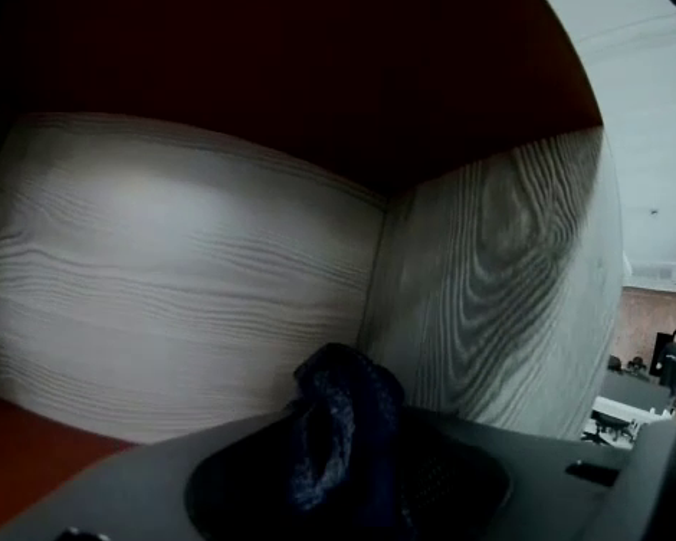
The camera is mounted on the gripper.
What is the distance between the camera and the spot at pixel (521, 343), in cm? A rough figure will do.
6
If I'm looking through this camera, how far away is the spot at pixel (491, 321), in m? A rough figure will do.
0.07
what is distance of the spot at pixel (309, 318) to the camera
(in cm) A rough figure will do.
14
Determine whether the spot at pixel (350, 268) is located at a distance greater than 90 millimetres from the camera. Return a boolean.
True
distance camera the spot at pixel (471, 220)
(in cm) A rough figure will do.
9
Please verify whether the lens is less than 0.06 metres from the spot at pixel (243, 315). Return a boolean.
False
